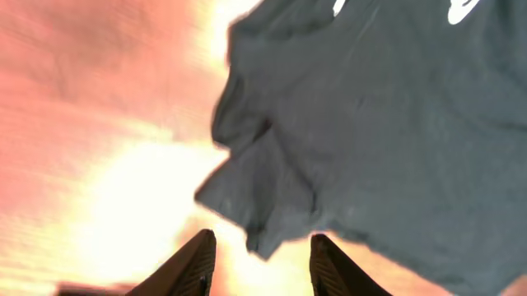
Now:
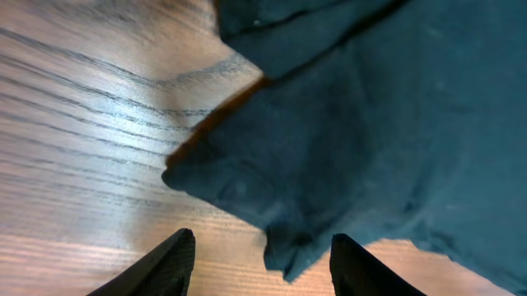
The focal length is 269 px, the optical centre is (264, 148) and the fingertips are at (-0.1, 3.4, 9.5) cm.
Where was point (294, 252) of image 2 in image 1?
[257, 238]
